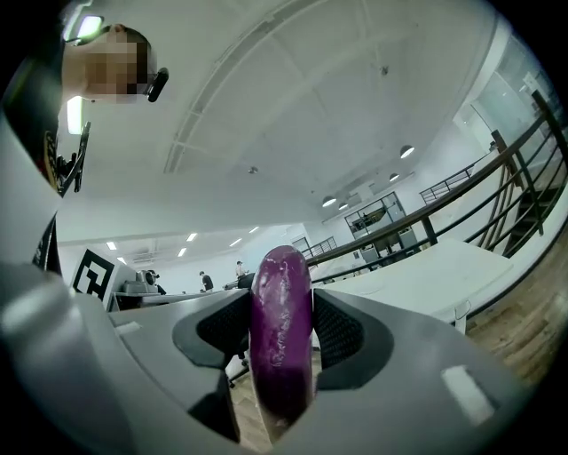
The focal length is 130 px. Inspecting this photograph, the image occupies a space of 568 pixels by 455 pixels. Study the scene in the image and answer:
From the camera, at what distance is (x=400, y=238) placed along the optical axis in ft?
25.070

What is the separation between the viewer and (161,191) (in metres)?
2.192

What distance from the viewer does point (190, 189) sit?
2.698 meters

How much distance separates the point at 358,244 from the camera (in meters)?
1.063

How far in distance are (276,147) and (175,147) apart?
8.078 ft

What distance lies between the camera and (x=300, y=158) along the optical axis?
4137 millimetres

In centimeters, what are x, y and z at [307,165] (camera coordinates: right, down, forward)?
(85.7, -219.8, 461.5)

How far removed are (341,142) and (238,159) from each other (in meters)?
3.437

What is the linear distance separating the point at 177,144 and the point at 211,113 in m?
0.848

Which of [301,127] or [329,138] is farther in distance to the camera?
[329,138]

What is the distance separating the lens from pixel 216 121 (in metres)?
2.054

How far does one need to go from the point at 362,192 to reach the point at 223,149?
7.114 m

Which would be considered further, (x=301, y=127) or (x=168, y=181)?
(x=301, y=127)

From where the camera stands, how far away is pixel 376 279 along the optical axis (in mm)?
796

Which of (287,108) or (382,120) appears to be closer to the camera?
(287,108)

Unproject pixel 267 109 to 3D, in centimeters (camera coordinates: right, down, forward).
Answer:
(-33.9, -238.9, 223.8)

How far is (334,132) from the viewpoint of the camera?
3.480m

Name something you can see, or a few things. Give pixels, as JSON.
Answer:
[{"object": "purple eggplant", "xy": [281, 339]}]
